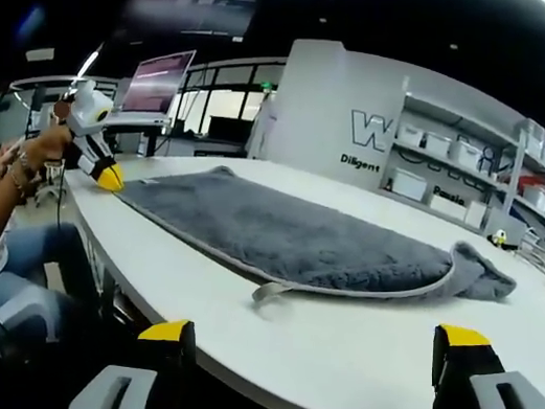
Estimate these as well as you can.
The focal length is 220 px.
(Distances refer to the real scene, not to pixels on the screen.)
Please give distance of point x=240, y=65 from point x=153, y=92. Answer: 399.9cm
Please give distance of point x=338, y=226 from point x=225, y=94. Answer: 445.7cm
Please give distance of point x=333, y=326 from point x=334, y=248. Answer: 13.4cm
